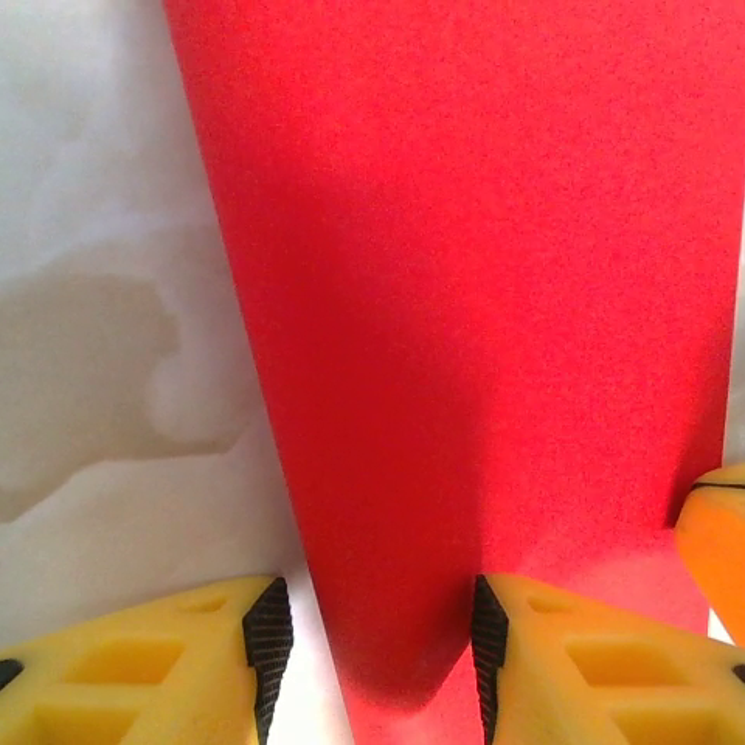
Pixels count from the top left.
Prompt: Does the ray from the fingers go within 30 millimetres of the paper at <506, 233>?
Response: no

Prompt: How much distance separates the camera from the paper at <506, 233>? Use millimeters. Reply in plain English.
Response: It's about 87 millimetres away.

